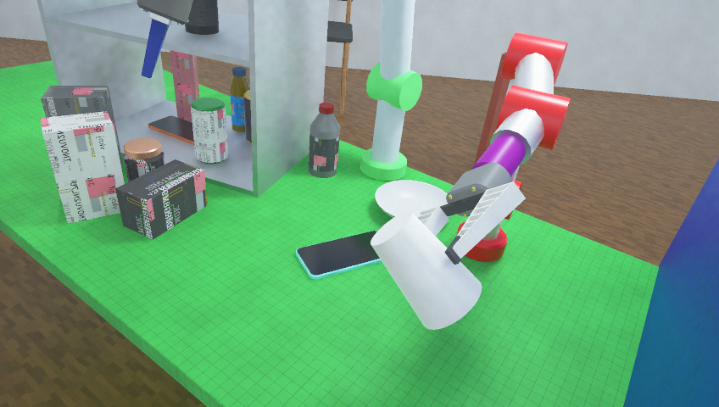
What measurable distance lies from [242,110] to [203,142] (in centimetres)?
18.1

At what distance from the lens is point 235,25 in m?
0.975

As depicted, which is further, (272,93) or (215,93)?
(215,93)

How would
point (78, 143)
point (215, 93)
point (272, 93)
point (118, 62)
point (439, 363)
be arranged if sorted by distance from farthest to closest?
point (215, 93) → point (118, 62) → point (272, 93) → point (78, 143) → point (439, 363)

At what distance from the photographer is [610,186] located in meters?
2.447

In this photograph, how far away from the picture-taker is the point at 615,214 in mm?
2199

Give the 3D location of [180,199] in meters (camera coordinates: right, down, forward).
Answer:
(-0.303, -0.006, 0.799)

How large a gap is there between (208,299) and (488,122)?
167.0 centimetres

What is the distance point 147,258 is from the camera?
2.405 ft

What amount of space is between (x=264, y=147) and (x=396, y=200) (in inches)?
10.80

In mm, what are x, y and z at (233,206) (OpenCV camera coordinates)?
(-233, 5, 877)

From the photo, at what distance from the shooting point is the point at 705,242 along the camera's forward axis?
0.553 metres

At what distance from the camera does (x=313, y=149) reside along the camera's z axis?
97.2 centimetres

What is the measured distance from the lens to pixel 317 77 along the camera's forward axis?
3.350 feet

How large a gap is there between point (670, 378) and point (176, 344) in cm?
54.3

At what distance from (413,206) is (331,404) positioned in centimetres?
46.4

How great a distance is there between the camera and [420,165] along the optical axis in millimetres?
2434

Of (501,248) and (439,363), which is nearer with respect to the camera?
(439,363)

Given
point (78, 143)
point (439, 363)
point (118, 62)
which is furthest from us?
point (118, 62)

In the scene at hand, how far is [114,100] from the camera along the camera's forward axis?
108.9 cm

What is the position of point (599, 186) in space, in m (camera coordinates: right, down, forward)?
(1.228, -0.085, 2.426)

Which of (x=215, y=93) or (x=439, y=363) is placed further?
(x=215, y=93)

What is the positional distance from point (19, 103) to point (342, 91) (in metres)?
1.889
